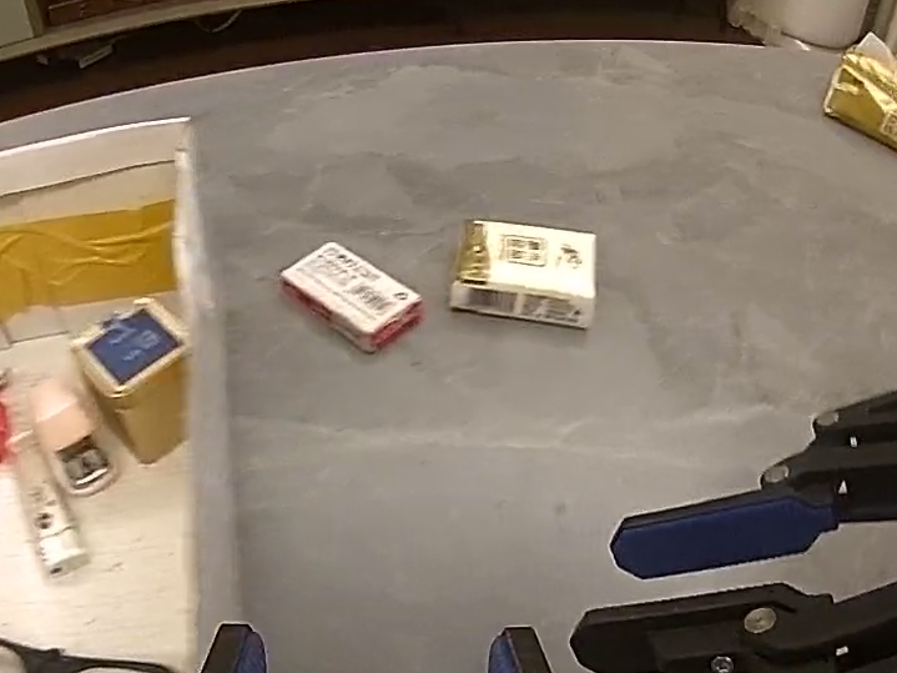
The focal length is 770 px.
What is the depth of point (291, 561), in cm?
32.8
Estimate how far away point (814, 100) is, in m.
0.57
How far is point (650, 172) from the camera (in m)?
0.49
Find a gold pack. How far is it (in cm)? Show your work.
Pixel: (525, 274)
Opposite edges: (453, 262), (595, 283)
Size in pixels = √((595 - 453)² + (283 - 262)²) = 144 px
True size ≈ 7.6 cm
Distance = focal length · true size / size in pixels = 770 · 7.6 / 144 = 40.6 cm
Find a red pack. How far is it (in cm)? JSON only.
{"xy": [353, 296], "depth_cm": 39.9}
